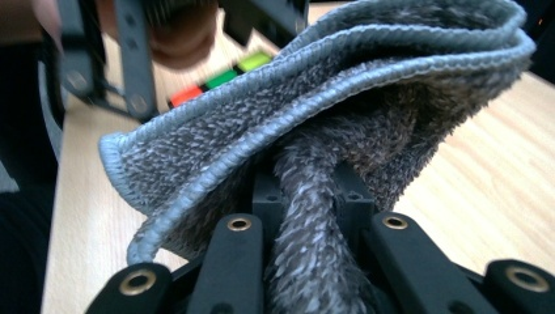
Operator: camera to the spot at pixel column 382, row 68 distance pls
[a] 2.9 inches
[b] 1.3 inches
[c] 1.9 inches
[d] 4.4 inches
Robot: [a]
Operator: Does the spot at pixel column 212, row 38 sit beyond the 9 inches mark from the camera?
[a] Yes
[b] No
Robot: [b]
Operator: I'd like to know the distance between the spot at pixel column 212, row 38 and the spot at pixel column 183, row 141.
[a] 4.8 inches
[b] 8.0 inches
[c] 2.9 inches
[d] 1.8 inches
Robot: [a]
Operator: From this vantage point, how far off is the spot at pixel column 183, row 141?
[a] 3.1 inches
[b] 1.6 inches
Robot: [a]
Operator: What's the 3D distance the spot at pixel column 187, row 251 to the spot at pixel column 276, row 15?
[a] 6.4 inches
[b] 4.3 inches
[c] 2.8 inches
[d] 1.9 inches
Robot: [b]
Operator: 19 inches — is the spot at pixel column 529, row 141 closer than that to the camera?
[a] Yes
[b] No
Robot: [a]
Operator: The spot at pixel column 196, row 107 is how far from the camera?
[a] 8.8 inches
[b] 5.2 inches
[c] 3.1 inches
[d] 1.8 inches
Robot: [c]
